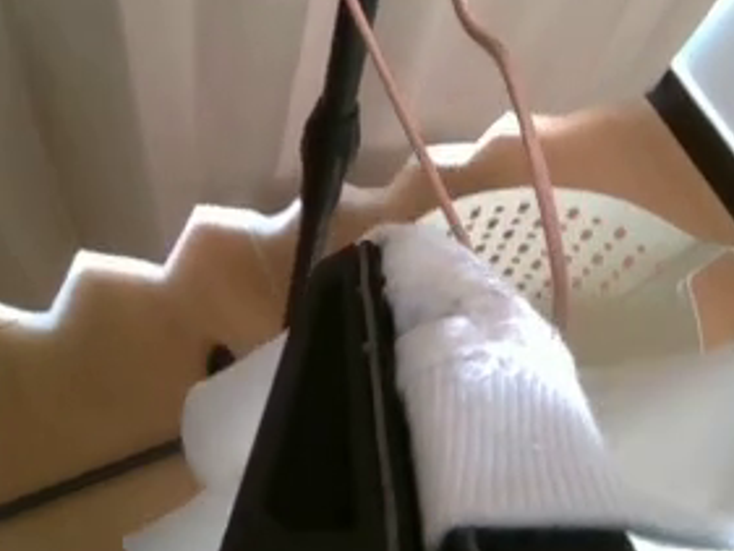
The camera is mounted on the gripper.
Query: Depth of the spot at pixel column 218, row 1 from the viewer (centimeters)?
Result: Approx. 102.2cm.
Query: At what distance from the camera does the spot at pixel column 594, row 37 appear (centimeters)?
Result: Approx. 143.7cm.
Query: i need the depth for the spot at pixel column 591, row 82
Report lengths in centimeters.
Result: Approx. 156.5cm.
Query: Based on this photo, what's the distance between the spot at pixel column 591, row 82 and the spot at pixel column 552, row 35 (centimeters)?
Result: Approx. 22.5cm.
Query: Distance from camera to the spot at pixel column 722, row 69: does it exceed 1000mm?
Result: Yes.
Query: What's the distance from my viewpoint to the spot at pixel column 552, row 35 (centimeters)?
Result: Approx. 137.2cm.
